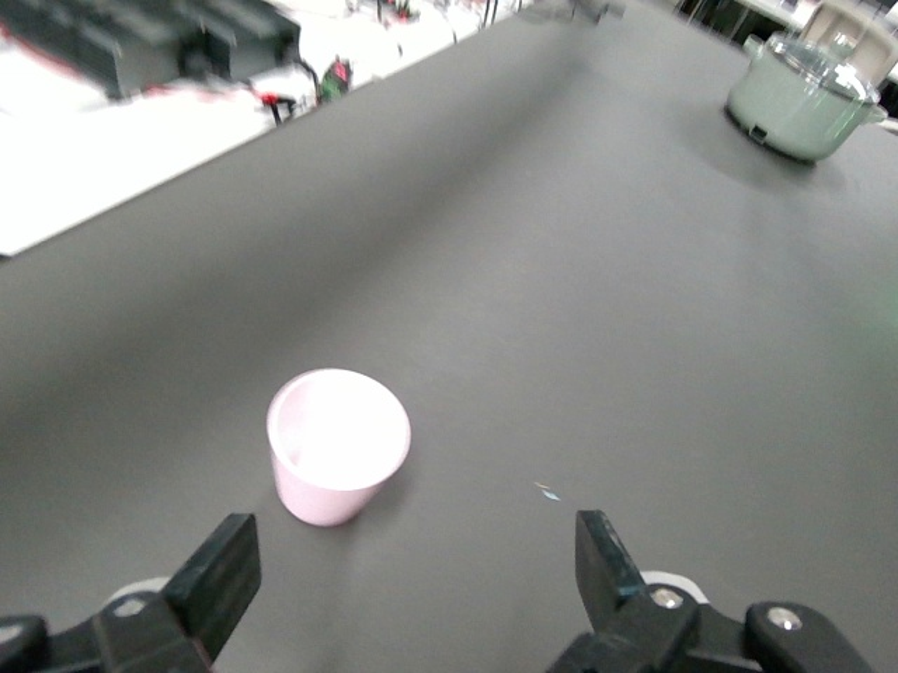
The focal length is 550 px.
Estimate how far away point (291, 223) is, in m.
0.514
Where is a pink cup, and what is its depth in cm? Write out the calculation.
Pixel: (338, 428)
Edge pixels: (277, 395), (380, 487)
Size in pixels = √((380 − 277)² + (487 − 395)²) = 138 px
Physical size ≈ 7.8 cm
Distance from the camera = focal length × physical size ÷ size in pixels = 550 × 7.8 ÷ 138 = 31.1 cm
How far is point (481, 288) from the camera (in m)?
0.540
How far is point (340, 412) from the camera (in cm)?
33.8
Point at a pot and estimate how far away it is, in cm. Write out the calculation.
Pixel: (800, 101)
Edge pixels: (740, 79), (869, 122)
Size in pixels = √((869 − 740)² + (122 − 79)²) = 136 px
Physical size ≈ 25.3 cm
Distance from the camera = focal length × physical size ÷ size in pixels = 550 × 25.3 ÷ 136 = 102.3 cm
